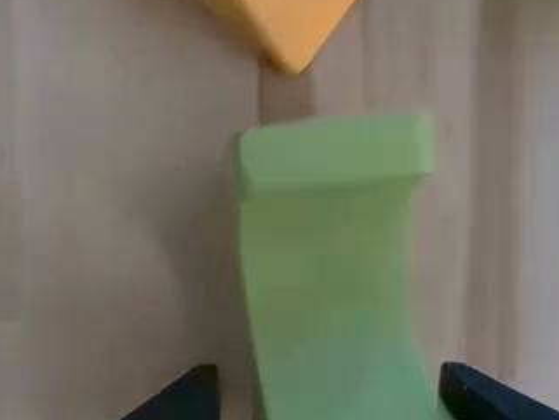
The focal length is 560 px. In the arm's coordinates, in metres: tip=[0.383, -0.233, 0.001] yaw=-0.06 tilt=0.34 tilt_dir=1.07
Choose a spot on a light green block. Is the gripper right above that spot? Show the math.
Light green block: at (336, 307)
Where the gripper would land: (336, 386)
Error right in the image ≈ -0.002 m
Error up in the image ≈ 0.016 m
Image right, in the arm's axes = (cos(yaw), sin(yaw)) = (cos(-0.06), sin(-0.06)) = (0.998, -0.060)
Image up, in the arm's axes = (-sin(yaw), cos(yaw)) = (0.060, 0.998)
Move = error right * image right + error up * image up = -0.002 * (0.998, -0.060) + 0.016 * (0.060, 0.998) = (-0.001, 0.016) m
New position = tip + move = (0.383, -0.233) + (-0.001, 0.016) = (0.382, -0.217) m
Distance to move = sqrt((-0.001)^2 + 0.016^2) = 0.016 m
Lined up (within 0.02 m)? 0.016 < 0.02, so yes
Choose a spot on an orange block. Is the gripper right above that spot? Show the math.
Orange block: at (276, 7)
Where the gripper would land: (336, 386)
Error right in the image ≈ -0.013 m
Error up in the image ≈ 0.067 m
Image right, in the arm's axes = (cos(yaw), sin(yaw)) = (cos(-0.06), sin(-0.06)) = (0.998, -0.060)
Image up, in the arm's axes = (-sin(yaw), cos(yaw)) = (0.060, 0.998)
Move = error right * image right + error up * image up = -0.013 * (0.998, -0.060) + 0.067 * (0.060, 0.998) = (-0.009, 0.068) m
New position = tip + move = (0.383, -0.233) + (-0.009, 0.068) = (0.374, -0.165) m
Distance to move = sqrt((-0.009)^2 + 0.068^2) = 0.069 m
Lined up (within 0.02 m)? 0.069 >= 0.02, so no
